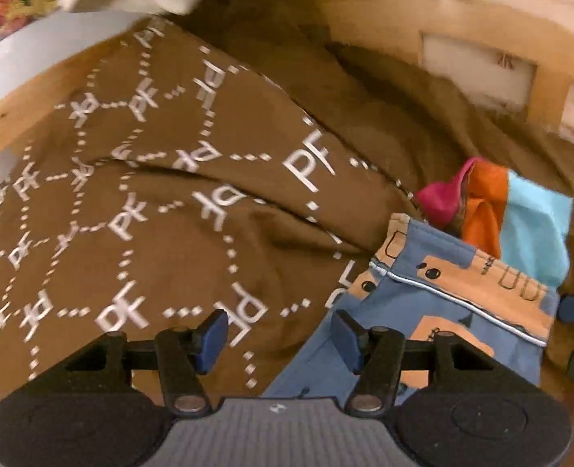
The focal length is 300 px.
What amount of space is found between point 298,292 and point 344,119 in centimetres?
13.1

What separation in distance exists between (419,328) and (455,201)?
0.07 meters

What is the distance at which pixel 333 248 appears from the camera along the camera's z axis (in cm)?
17.3

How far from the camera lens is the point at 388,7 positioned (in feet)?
0.88

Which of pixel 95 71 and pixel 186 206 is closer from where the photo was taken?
pixel 186 206

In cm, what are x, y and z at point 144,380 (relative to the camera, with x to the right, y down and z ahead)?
(-7.9, 8.2, 14.0)

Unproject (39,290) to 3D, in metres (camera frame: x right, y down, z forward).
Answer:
(-0.178, 0.039, 0.159)

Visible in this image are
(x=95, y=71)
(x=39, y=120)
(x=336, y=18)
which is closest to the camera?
(x=95, y=71)

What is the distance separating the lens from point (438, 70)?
300mm

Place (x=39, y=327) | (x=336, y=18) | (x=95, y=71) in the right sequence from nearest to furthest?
1. (x=39, y=327)
2. (x=95, y=71)
3. (x=336, y=18)

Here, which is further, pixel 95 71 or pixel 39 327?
pixel 95 71

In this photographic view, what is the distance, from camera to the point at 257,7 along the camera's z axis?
245mm

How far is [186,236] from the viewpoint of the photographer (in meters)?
0.18

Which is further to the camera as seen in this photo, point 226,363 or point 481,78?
point 481,78

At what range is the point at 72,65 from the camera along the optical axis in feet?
0.84

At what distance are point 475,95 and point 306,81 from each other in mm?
230

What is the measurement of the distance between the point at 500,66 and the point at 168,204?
15.06 inches

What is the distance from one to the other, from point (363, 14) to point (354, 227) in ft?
0.99

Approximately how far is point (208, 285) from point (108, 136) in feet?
0.56

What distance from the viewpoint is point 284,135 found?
0.17 meters

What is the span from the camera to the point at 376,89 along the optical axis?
242 mm

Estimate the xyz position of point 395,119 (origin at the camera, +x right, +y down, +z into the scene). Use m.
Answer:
(0.089, -0.093, 0.221)

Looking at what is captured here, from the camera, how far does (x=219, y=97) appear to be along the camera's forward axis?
0.646 ft
